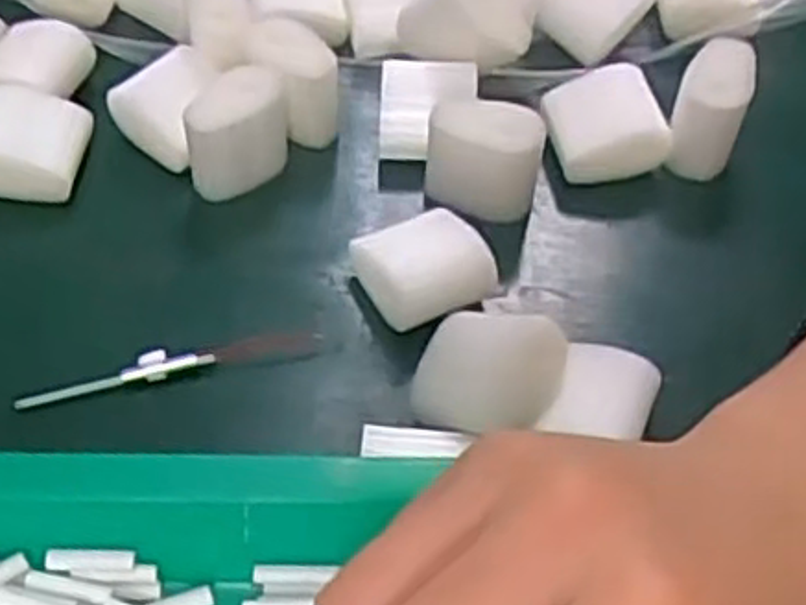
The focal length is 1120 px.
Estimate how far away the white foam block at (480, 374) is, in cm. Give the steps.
Opposite edges: (413, 374), (564, 373)
Physical span across the line of sight ≈ 4.3 cm
Apparent span = √((564 − 413)² + (374 − 373)²) = 151 px
Depth = focal length × physical span / apparent span = 1120 × 4.3 / 151 = 31.9 cm
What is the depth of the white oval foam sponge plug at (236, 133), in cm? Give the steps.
Opposite edges: (236, 66), (236, 199)
Physical span across the line of sight ≈ 4.5 cm
Apparent span = 199 − 66 = 133 px
Depth = focal length × physical span / apparent span = 1120 × 4.5 / 133 = 37.9 cm
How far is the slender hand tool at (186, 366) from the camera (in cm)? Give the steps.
Opposite edges: (17, 399), (321, 338)
Physical span across the line of sight ≈ 9.4 cm
Apparent span = √((321 − 17)² + (399 − 338)²) = 310 px
Depth = focal length × physical span / apparent span = 1120 × 9.4 / 310 = 34.0 cm
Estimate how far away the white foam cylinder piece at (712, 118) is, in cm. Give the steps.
Opposite edges: (734, 37), (686, 180)
Physical span across the line of sight ≈ 5.1 cm
Apparent span = √((734 − 686)² + (180 − 37)²) = 151 px
Depth = focal length × physical span / apparent span = 1120 × 5.1 / 151 = 37.8 cm
